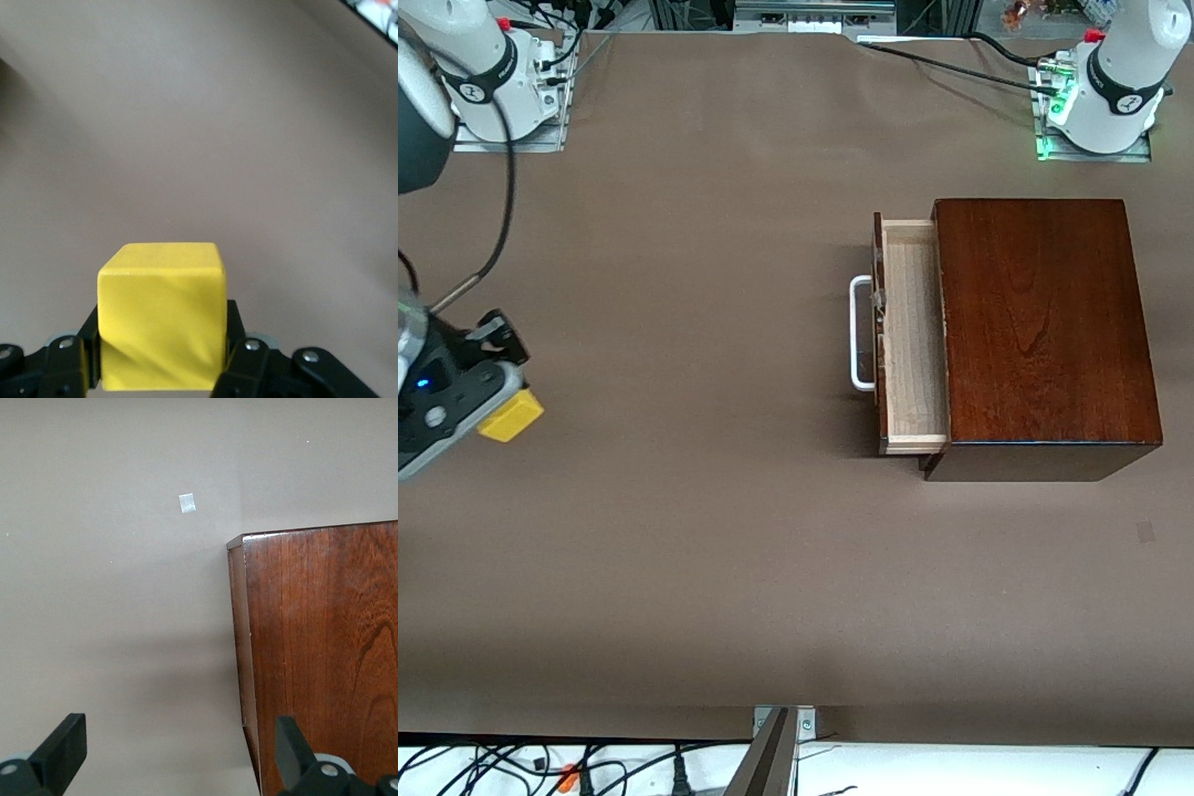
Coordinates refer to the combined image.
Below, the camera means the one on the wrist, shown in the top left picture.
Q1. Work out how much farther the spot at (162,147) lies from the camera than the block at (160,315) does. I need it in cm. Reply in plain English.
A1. Measured from the camera, the spot at (162,147) sits behind the block at (160,315) by 39.4 cm.

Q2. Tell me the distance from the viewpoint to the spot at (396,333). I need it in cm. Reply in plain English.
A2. The spot at (396,333) has a depth from the camera of 52.3 cm.

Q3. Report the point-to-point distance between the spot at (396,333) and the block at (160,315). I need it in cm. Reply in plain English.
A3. The distance from the spot at (396,333) to the block at (160,315) is 55.0 cm.

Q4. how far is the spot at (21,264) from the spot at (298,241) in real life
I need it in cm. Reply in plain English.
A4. The spot at (298,241) and the spot at (21,264) sit about 48.4 cm from each other.

